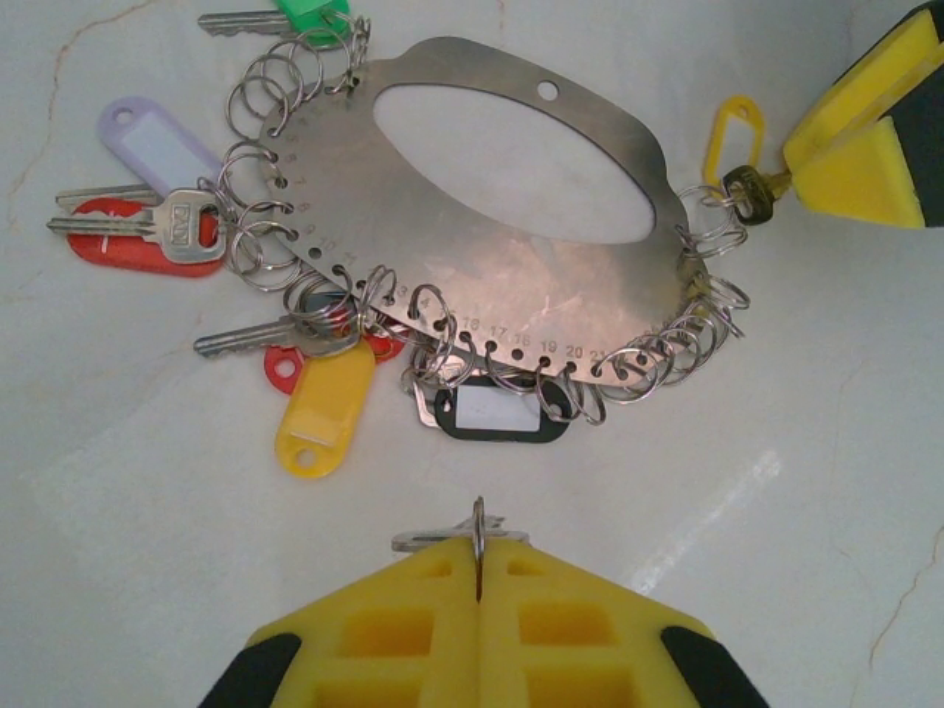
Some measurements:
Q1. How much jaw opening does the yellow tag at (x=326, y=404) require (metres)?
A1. ~0.022 m

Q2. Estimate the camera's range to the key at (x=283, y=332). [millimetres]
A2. ~187 mm

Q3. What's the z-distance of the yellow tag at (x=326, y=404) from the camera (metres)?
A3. ~0.184 m

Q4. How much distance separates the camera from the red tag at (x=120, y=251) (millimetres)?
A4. ~182 mm

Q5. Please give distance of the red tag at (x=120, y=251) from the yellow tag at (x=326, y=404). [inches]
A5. ~3.2 in

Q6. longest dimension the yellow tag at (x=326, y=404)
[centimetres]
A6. ~4.1 cm

